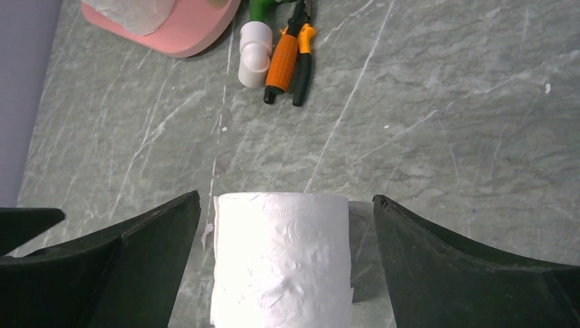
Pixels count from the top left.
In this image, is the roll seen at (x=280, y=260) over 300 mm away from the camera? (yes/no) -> no
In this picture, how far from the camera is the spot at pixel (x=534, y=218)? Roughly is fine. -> around 228 mm
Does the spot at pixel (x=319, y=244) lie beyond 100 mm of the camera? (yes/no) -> yes
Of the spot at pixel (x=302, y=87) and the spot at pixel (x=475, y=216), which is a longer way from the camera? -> the spot at pixel (x=302, y=87)
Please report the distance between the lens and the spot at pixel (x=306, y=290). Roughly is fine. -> around 203 mm
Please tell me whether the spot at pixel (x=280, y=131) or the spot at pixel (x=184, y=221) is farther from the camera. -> the spot at pixel (x=280, y=131)
